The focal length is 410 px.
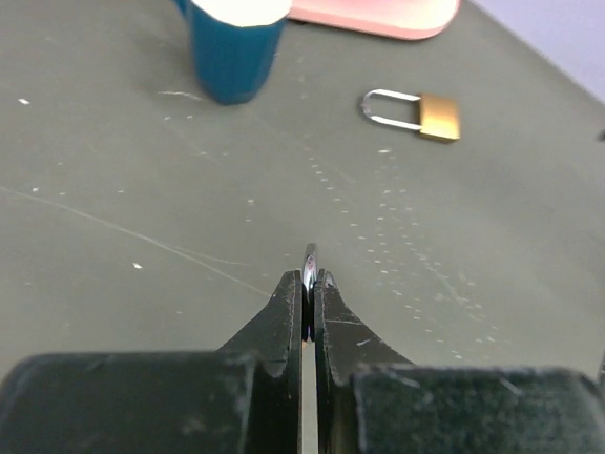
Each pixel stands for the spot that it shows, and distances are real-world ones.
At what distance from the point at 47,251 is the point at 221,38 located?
0.716 feet

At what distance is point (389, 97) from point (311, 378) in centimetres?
48.0

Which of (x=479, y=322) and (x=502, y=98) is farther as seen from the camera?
(x=502, y=98)

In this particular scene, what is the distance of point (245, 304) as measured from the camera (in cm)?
34.6

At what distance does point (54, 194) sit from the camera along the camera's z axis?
34.3cm

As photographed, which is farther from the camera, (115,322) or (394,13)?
(394,13)

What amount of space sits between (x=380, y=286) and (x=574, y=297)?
0.740ft

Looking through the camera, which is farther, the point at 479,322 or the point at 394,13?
the point at 394,13

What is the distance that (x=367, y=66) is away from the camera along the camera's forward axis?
488 mm

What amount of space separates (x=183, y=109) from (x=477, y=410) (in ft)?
1.367

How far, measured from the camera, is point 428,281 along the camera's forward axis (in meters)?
0.397

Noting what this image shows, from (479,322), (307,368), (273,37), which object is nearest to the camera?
(307,368)

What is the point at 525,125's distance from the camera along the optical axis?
519 mm

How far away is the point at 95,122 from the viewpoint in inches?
14.82

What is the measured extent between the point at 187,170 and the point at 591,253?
1.491 feet

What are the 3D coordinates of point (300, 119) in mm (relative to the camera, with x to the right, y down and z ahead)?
(-2, -114, 435)

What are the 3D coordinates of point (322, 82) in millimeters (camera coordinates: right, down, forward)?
(23, -163, 462)

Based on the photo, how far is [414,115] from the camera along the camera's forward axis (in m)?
0.475

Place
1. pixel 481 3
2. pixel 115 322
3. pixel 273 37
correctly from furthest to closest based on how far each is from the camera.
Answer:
pixel 481 3, pixel 273 37, pixel 115 322

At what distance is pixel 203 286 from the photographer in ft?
1.128

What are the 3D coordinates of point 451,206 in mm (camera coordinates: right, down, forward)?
(160, -22, 439)

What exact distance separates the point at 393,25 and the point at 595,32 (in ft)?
1.018

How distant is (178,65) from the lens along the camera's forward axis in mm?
423
